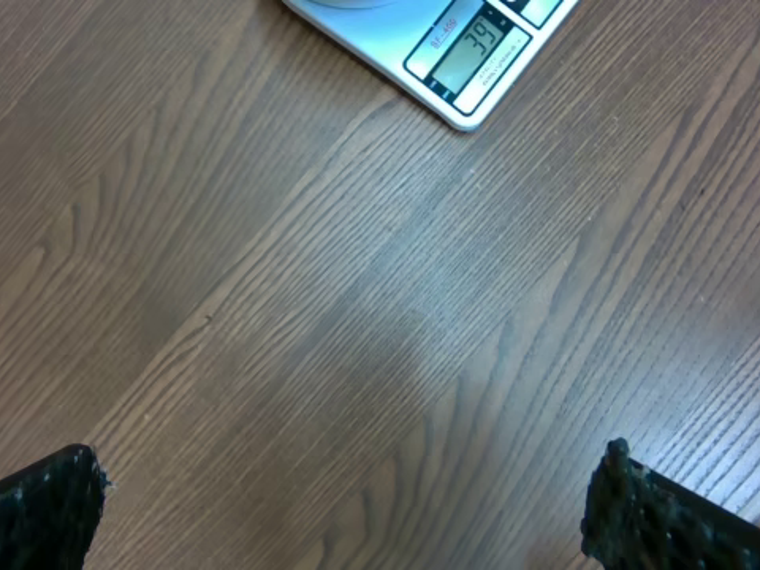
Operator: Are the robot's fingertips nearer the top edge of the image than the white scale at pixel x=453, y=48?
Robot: No.
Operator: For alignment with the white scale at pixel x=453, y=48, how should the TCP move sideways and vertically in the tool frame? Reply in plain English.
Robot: 66 mm to the right and 65 mm up, then it's aligned.
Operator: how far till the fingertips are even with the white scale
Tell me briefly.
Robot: 292 mm in the pointing direction.
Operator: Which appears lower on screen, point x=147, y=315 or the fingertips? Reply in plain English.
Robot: In the shot, the fingertips appear lower than point x=147, y=315.
